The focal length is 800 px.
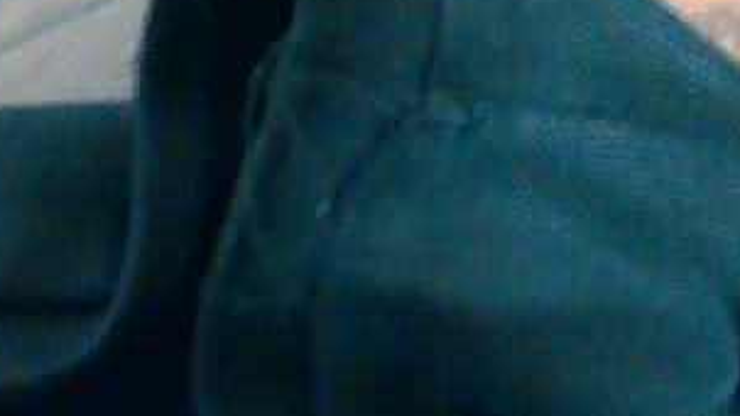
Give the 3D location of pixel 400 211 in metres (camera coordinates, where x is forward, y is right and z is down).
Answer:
(0.089, 0.003, 0.000)

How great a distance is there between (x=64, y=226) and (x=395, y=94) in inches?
1.61

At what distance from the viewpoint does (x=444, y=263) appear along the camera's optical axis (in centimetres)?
9.0

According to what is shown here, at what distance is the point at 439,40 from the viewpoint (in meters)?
0.087

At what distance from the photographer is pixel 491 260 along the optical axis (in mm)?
91

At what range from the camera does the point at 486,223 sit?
92mm

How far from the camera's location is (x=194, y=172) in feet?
0.277

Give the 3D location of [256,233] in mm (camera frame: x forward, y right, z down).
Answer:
(83, -12, 3)

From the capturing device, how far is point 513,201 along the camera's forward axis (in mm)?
93

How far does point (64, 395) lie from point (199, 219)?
2.4 centimetres

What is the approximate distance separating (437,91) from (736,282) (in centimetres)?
4.1

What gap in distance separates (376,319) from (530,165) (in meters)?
0.025

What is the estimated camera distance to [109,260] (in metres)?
0.087

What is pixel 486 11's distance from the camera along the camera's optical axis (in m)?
0.088

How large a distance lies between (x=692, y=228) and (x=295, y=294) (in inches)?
1.83

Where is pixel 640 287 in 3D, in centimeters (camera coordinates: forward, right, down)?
(9.6, 3.0, 0.9)

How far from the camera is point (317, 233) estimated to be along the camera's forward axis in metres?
0.085

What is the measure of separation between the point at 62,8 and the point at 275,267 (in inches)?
2.71
